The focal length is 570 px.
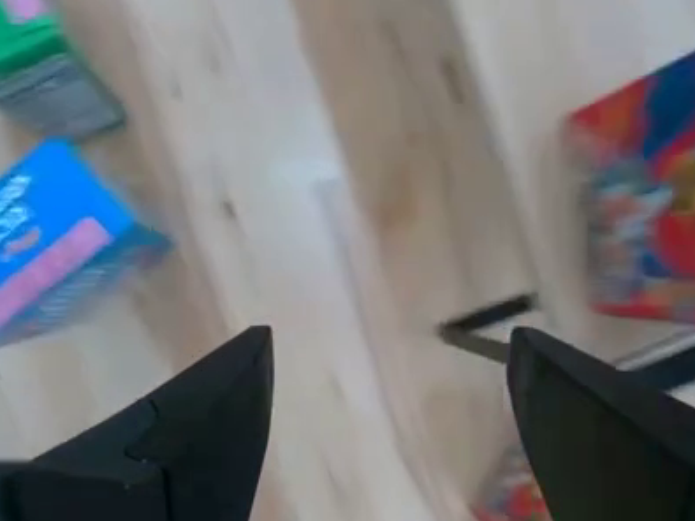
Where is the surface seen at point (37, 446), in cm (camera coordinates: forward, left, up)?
(30.9, 17.1, -10.2)

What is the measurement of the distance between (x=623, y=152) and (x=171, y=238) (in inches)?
9.16

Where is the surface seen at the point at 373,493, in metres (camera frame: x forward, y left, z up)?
(0.338, -0.015, -0.138)

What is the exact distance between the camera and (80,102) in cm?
26.6

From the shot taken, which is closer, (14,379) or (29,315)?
(29,315)

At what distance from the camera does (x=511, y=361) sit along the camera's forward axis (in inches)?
4.16

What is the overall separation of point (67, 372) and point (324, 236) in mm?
163

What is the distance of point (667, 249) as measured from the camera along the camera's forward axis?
0.17 metres

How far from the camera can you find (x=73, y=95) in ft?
0.83

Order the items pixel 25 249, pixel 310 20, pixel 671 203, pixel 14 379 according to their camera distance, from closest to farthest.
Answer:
1. pixel 671 203
2. pixel 25 249
3. pixel 14 379
4. pixel 310 20

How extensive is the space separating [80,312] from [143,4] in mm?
181

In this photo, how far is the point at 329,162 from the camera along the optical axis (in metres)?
0.34

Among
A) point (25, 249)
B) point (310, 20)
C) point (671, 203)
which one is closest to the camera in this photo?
point (671, 203)

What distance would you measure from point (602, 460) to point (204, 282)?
0.28m

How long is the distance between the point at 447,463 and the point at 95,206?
0.827 ft

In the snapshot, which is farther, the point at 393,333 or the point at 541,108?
the point at 393,333

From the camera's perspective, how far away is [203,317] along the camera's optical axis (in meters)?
0.33

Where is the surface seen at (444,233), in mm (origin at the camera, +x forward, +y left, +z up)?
(350, -59, 17)

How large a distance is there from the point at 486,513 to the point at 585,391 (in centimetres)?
28.0

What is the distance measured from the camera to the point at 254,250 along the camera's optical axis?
1.088 feet

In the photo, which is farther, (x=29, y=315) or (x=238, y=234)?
(x=238, y=234)

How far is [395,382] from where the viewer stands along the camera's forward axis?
1.122ft

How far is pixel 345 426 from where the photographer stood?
0.34 metres
